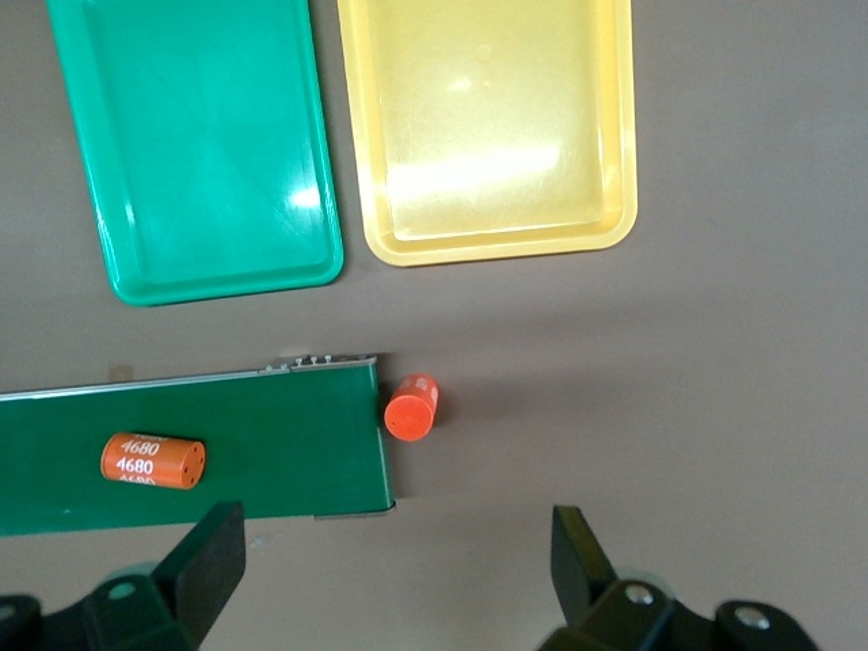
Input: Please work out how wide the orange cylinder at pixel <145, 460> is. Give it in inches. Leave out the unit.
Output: 1.9
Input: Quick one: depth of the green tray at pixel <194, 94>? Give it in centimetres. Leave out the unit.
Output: 53.3
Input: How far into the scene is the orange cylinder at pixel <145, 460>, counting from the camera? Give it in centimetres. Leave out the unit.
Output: 50.2
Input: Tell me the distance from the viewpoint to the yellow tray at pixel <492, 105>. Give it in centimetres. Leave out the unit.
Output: 51.7
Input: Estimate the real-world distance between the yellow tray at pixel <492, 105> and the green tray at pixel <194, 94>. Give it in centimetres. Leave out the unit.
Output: 30.5
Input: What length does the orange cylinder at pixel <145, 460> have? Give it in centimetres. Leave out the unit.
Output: 9.7
